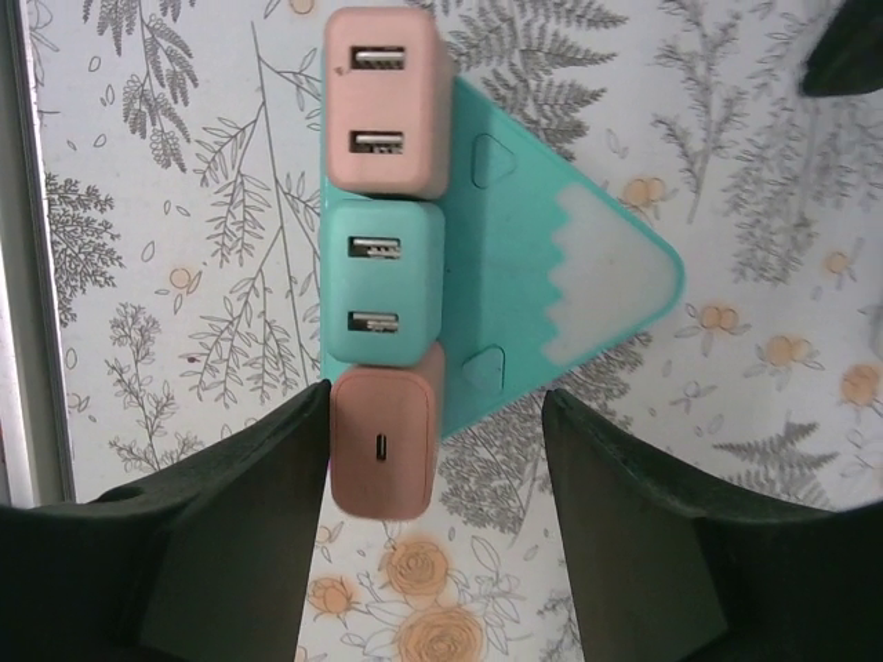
### How much reach is still needed along the approach axis to get level with the plug seen at column 384, row 244 in inches?
0.6 inches

### Is the plug seen at column 384, row 244 left or right of the robot hand?
Left

